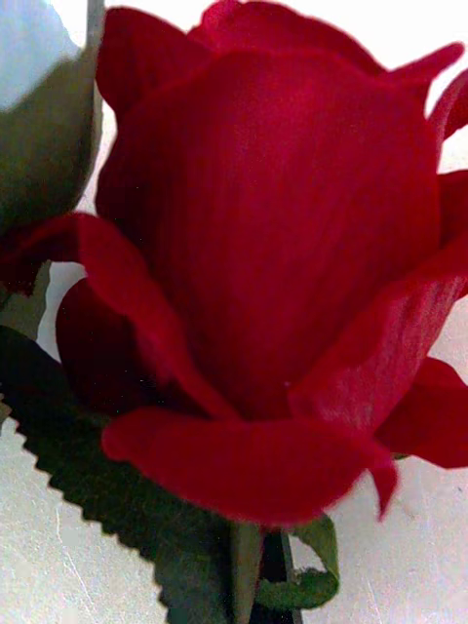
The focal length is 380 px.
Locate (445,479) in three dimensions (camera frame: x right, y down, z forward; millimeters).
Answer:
(58, 45, 103)

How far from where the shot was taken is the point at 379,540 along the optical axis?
0.105 meters

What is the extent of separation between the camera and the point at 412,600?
0.345ft

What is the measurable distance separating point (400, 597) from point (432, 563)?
13 millimetres

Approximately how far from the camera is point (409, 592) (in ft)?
0.344

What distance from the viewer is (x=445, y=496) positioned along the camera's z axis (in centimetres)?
10.3

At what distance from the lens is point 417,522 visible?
10.4cm

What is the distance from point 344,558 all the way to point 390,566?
0.013 metres

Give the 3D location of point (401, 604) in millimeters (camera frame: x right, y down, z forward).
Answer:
(48, 81, 105)

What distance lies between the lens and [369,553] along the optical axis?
0.344 feet

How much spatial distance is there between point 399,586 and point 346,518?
0.024m

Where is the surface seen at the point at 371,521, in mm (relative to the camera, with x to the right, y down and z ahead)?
(39, 57, 104)

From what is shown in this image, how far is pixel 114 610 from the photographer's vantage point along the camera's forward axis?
0.110 m

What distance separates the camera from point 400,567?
10.5 cm

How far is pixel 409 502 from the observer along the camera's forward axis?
104 mm
